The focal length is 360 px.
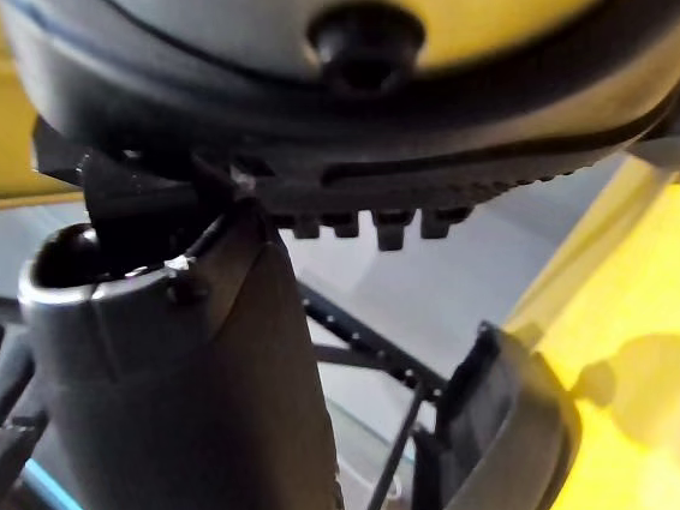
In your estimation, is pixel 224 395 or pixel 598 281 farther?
pixel 598 281

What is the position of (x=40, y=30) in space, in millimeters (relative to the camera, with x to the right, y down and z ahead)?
(-41, -31, 49)

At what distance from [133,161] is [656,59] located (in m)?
0.08

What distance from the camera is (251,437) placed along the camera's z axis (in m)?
0.06

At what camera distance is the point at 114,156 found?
0.06 metres

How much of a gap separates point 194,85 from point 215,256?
25mm

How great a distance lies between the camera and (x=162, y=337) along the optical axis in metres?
0.05

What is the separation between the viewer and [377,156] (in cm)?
6.2

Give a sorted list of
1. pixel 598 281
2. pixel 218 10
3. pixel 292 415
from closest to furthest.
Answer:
pixel 218 10 < pixel 292 415 < pixel 598 281

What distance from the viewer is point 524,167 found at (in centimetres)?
6.8

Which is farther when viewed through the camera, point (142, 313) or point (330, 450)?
point (330, 450)

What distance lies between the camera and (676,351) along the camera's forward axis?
0.546 ft

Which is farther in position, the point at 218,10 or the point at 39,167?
the point at 39,167

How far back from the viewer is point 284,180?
0.237ft

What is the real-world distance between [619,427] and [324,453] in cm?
17.4

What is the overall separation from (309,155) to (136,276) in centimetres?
3.3

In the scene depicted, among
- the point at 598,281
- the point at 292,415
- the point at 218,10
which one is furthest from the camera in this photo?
the point at 598,281

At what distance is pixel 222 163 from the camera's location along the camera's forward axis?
0.07 metres

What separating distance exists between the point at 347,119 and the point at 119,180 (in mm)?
41

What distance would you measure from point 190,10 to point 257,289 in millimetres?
42

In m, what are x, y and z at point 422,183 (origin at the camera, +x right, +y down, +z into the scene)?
(0.016, -0.014, 0.072)

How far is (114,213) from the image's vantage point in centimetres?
6.3

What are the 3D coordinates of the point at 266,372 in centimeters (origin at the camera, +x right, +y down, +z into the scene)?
(-1.3, 2.2, 6.6)
